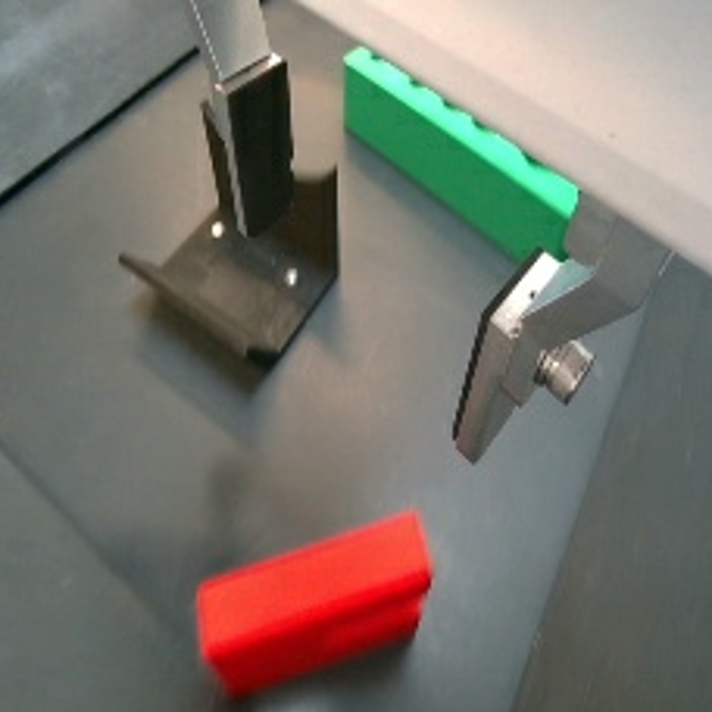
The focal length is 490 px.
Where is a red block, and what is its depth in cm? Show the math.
Location: (276, 619)
Endpoints: (202, 646), (428, 565)
Apparent span = sqrt((428 - 202)^2 + (646 - 565)^2) = 240 px
Real span: about 9.9 cm
Distance from the camera = focal length * real span / apparent span = 490 * 9.9 / 240 = 20.2 cm
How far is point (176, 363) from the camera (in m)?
0.347
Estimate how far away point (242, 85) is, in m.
0.143
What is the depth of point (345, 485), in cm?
30.2
